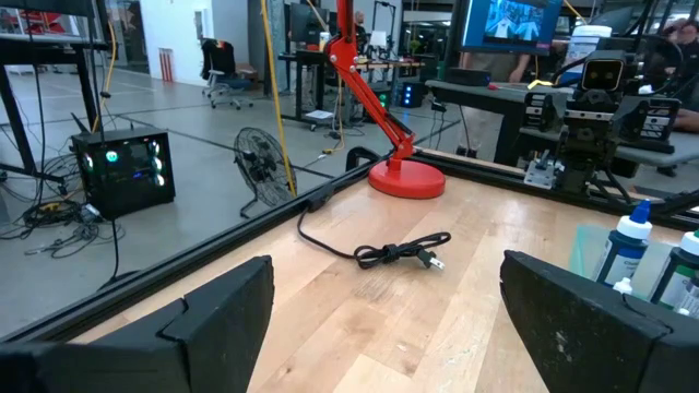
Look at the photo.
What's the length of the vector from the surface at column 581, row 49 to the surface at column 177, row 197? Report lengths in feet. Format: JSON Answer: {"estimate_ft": 8.0}
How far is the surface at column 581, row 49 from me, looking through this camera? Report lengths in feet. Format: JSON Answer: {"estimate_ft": 4.1}
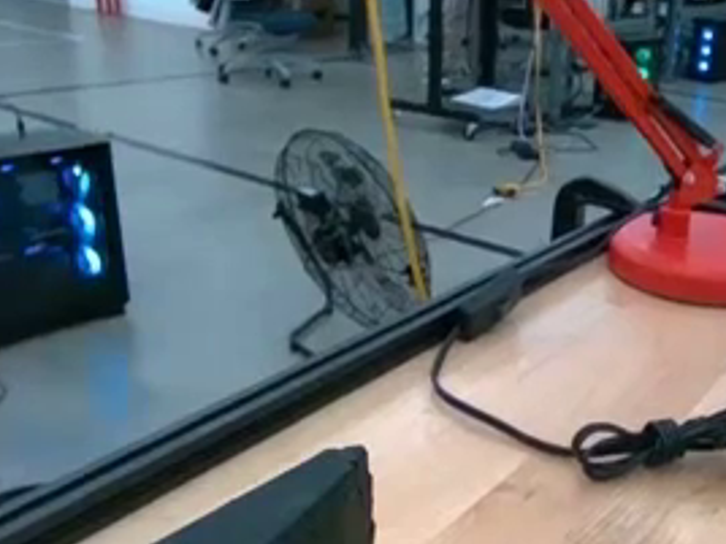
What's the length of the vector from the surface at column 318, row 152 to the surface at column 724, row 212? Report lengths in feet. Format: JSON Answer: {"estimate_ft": 5.6}
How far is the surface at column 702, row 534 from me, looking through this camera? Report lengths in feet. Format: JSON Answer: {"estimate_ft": 1.2}
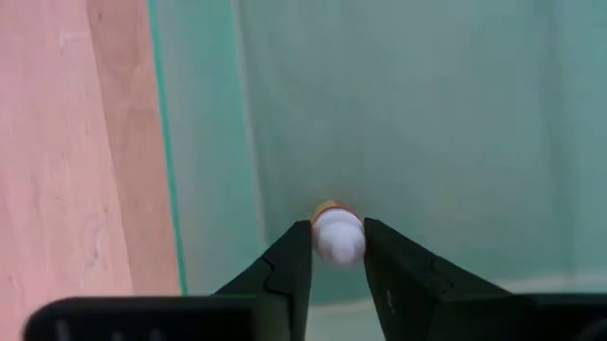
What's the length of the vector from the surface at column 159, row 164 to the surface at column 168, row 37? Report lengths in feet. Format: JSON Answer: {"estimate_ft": 0.2}
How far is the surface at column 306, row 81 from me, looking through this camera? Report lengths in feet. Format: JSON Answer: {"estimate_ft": 0.4}
